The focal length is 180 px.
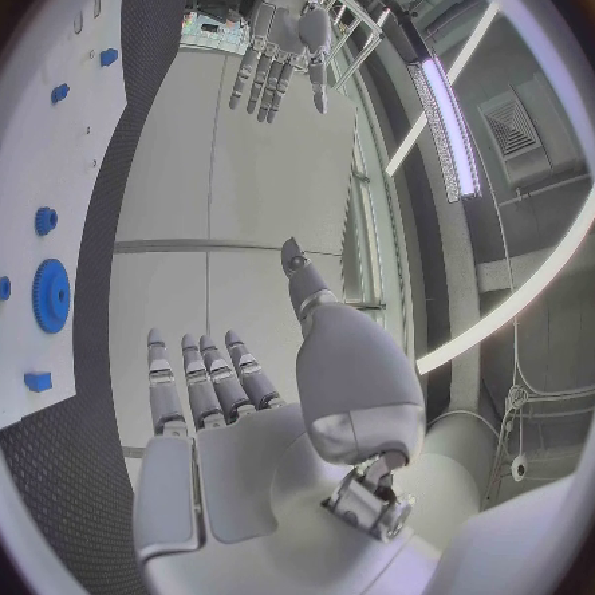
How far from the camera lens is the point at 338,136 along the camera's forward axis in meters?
0.99

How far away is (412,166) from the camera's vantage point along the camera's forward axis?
1.84m

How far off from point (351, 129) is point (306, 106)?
34.6 centimetres

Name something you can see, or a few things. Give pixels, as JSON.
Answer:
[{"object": "gear", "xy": [51, 295]}]

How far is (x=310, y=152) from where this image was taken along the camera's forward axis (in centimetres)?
94.3

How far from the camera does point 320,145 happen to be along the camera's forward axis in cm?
96.3

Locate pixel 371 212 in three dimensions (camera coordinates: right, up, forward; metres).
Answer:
(0.922, 0.840, 2.047)

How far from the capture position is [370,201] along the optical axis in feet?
6.76

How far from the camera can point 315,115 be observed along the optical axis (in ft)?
2.98

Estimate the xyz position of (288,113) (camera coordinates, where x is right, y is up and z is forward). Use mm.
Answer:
(-42, 870, 858)

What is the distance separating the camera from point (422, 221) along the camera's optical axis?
1.85 m

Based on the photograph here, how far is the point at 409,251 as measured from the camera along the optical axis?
5.666ft
